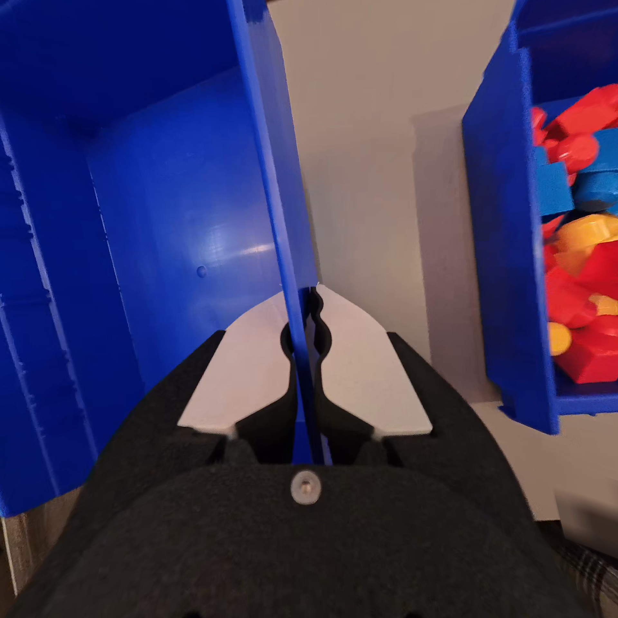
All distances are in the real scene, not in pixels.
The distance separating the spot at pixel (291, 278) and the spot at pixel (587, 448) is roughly 36.1 centimeters.
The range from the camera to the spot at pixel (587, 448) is 25.8 centimeters.
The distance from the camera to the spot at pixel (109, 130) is 20.6 centimeters.
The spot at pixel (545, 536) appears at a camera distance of 31.7 centimeters.
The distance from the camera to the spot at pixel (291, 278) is 9.0 centimeters.
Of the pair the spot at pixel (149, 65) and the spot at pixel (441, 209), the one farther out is the spot at pixel (441, 209).
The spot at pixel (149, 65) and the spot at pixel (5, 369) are 21.4 centimeters apart.
